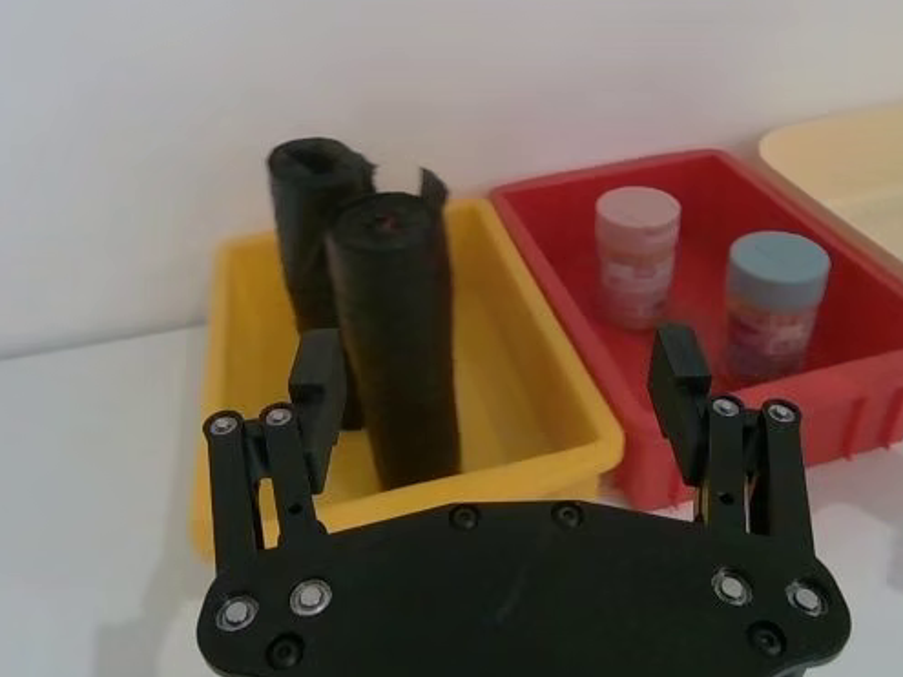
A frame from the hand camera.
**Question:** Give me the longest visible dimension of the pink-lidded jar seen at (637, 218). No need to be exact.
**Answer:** approx. 9 centimeters

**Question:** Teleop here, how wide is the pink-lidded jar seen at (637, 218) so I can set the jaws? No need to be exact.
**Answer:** approx. 5 centimeters

